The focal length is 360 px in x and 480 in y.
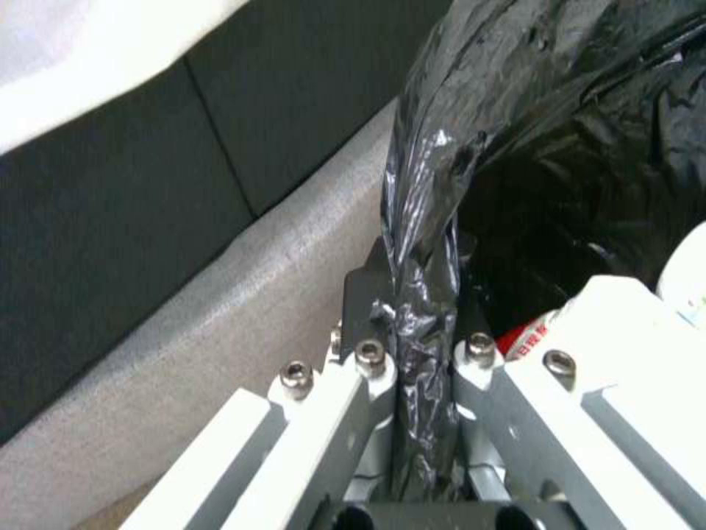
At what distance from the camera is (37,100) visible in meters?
0.14

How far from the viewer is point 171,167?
19.4cm

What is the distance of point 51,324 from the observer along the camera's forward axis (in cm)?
19.3

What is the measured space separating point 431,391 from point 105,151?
171 mm

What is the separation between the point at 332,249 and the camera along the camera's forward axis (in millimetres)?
274

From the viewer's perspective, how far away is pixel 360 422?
0.296 ft

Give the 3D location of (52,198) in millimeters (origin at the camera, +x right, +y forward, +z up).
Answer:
(-141, 166, 25)

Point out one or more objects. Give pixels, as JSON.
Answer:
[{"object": "glossy black bag", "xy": [559, 146]}]

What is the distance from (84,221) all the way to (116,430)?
0.433 feet

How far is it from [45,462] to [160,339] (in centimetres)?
10.4

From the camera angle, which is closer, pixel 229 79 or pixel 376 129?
pixel 229 79

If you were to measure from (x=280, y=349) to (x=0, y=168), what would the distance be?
0.19 metres

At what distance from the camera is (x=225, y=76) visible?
0.19 m

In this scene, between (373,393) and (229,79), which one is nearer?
(373,393)

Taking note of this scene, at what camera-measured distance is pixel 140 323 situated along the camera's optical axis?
0.23 m

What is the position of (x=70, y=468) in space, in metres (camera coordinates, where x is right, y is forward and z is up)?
(-0.201, 0.252, -0.106)

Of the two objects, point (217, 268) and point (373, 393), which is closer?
point (373, 393)

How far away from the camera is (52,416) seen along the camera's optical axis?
0.22m
